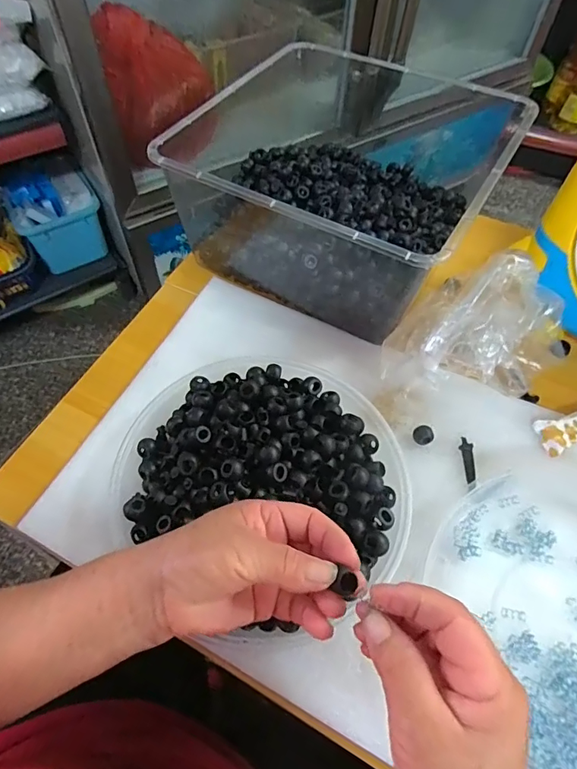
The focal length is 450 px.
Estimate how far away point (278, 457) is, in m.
0.336
